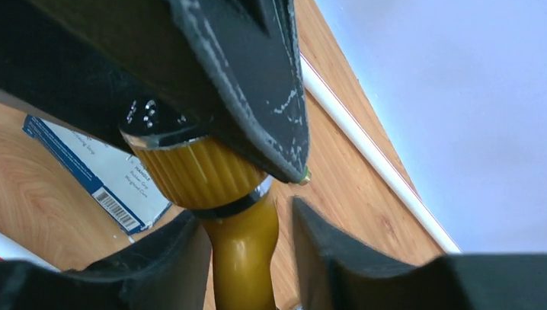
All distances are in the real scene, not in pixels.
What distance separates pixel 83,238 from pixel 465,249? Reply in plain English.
Close to 0.699 m.
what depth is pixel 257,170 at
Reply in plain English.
0.080 m.
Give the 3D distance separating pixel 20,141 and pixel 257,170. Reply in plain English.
I get 0.224 m.
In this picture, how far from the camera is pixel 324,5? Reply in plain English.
0.609 m from the camera.
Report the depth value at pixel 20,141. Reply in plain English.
Close to 0.219 m.
